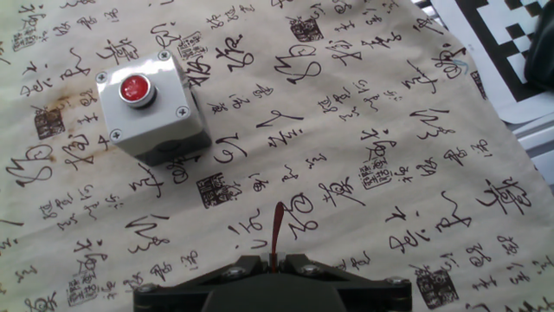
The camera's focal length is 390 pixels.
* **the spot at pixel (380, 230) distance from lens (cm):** 37.9
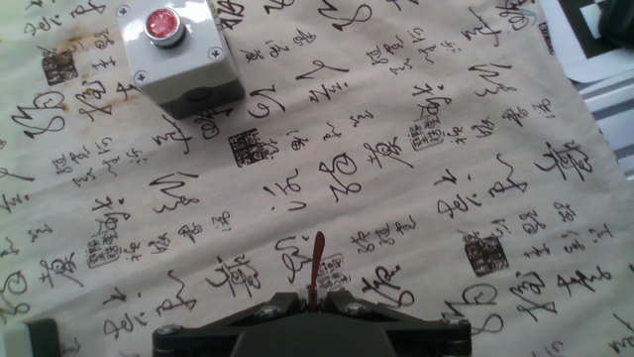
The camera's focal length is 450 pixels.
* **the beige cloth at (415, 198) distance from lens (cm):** 40.2
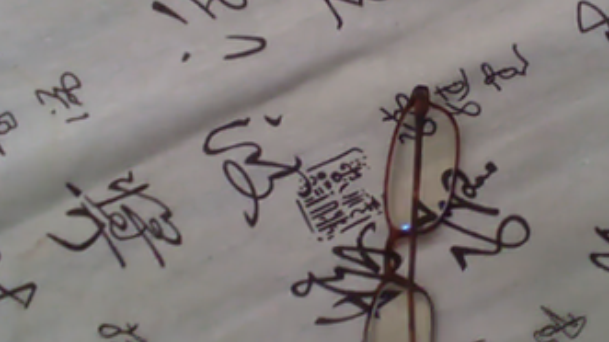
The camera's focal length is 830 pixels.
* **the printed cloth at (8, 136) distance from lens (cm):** 32.2
